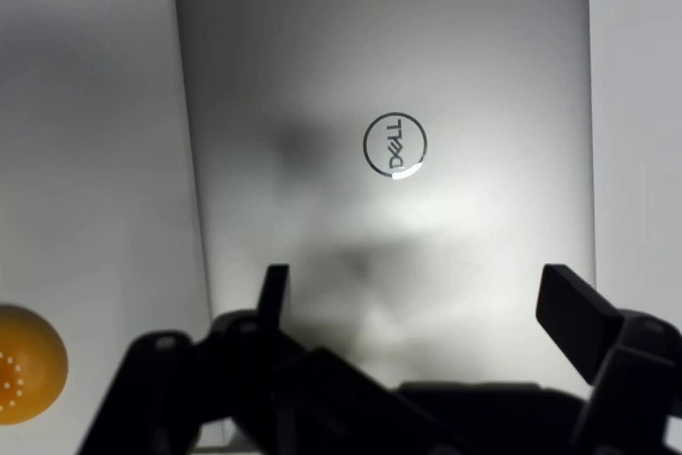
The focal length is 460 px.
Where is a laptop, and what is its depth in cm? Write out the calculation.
Position in the image: (394, 215)
Opposite edges: (199, 197), (592, 197)
Apparent size = 592 - 199 = 393 px
Physical size ~ 21.8 cm
Depth = focal length * physical size / apparent size = 460 * 21.8 / 393 = 25.5 cm
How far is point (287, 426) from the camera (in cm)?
9.8
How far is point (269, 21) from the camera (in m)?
0.241
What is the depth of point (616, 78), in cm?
26.5
